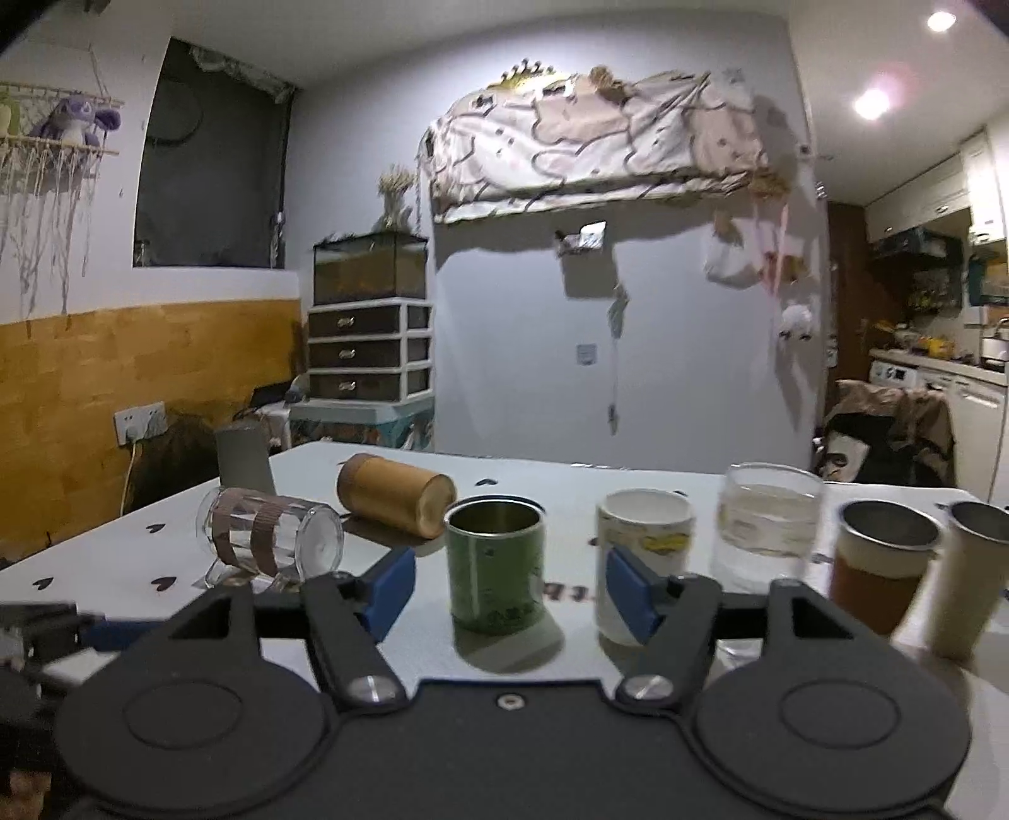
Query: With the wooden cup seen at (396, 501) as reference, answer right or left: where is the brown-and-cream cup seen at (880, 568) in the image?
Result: right
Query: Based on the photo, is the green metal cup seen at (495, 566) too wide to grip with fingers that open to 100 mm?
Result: Nope
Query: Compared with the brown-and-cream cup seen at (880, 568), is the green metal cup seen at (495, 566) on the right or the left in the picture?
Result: left
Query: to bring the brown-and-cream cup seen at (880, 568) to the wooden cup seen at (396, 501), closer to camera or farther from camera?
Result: farther
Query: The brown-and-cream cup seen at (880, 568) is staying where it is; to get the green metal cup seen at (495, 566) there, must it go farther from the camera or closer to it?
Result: closer
